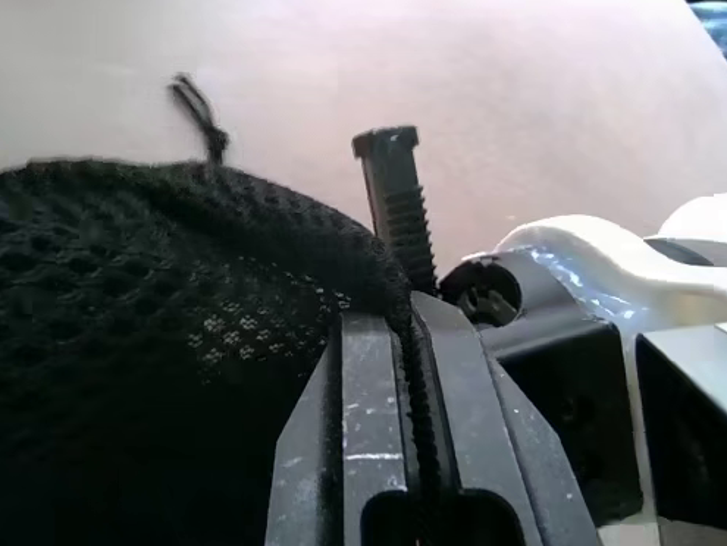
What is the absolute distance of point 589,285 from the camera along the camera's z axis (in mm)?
117

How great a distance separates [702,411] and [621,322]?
0.04 metres

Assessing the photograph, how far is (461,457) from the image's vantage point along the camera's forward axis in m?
0.06

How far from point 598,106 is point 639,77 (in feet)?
0.27

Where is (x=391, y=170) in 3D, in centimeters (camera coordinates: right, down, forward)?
(0.6, -2.1, 12.1)

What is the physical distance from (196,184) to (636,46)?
1.449 ft

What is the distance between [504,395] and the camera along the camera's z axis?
7.3cm

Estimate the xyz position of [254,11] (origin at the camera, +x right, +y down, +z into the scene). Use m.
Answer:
(-0.045, -0.108, 0.234)

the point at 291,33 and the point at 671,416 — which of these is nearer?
the point at 671,416

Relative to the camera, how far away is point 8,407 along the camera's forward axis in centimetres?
7.6

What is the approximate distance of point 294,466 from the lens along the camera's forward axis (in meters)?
0.06

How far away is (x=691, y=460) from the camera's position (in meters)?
0.08

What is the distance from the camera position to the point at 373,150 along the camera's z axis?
12.1 centimetres

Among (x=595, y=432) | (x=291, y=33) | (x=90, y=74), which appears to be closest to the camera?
(x=595, y=432)

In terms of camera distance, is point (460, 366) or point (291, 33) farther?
point (291, 33)

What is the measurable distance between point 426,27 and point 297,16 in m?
0.08

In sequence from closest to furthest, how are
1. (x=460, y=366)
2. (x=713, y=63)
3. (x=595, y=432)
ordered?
(x=460, y=366), (x=595, y=432), (x=713, y=63)

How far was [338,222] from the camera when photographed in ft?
0.34

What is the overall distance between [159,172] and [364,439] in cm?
6.6

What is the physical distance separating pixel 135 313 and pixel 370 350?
0.120 feet

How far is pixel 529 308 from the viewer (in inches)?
4.46

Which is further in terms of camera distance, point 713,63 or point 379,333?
point 713,63

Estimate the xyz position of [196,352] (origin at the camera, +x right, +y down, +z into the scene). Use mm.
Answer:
(-26, 13, 90)
